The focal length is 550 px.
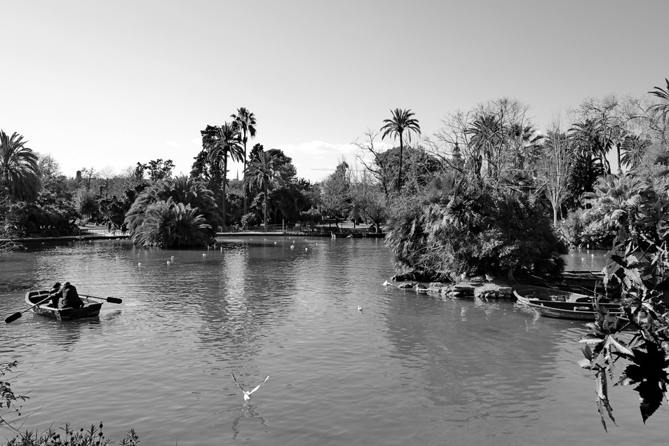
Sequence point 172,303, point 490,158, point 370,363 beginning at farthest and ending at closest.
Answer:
point 490,158 > point 172,303 > point 370,363

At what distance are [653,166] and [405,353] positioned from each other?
29124mm

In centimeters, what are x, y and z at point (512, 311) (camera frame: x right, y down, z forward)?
(770, 381, 2399)

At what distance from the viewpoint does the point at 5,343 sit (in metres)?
17.3

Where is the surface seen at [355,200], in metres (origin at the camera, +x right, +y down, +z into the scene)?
(2.89, -3.19, 77.18)

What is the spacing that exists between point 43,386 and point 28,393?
20.4 inches

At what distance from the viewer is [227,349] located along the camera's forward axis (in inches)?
680

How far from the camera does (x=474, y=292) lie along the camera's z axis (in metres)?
27.2

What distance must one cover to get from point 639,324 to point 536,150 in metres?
62.2

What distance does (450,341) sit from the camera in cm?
1889

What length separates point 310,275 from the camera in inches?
1404

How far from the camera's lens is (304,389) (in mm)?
13553

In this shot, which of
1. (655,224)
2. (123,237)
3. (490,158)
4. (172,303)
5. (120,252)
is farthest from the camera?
(123,237)

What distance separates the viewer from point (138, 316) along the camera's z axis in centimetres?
2215

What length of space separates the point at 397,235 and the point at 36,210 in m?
47.1

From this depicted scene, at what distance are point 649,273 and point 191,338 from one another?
17.4 metres

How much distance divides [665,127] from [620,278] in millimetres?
46998

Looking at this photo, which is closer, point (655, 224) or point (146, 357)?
point (655, 224)

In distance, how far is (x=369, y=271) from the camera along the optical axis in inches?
1482

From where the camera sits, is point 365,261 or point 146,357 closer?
point 146,357

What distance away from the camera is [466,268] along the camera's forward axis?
2919cm

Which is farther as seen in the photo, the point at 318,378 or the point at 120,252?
the point at 120,252

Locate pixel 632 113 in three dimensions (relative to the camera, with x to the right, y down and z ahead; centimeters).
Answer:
(2774, -1020, 5136)
